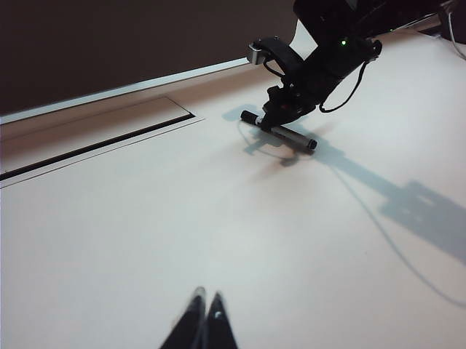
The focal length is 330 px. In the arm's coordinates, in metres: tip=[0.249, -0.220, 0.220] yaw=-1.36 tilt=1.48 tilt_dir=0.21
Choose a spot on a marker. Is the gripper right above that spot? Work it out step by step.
Marker: at (293, 137)
Going straight down, the gripper lands: below the picture
Offset right in the picture ~ 0.096 m
Offset up in the picture ~ 0.406 m
Picture right, in the arm's axes = (cos(yaw), sin(yaw)) = (cos(-1.36), sin(-1.36)) = (0.209, -0.978)
Picture up, in the arm's axes = (-sin(yaw), cos(yaw)) = (0.978, 0.209)
Move = offset right * picture right + offset up * picture up = 0.096 * (0.209, -0.978) + 0.406 * (0.978, 0.209) = (0.417, -0.009) m
Target = tip + move = (0.249, -0.220) + (0.417, -0.009) = (0.666, -0.229) m
Length of the move = sqrt(0.417**2 + (-0.009)**2) = 0.417 m
Lined up (within 0.02 m)? 0.417 >= 0.02, so no
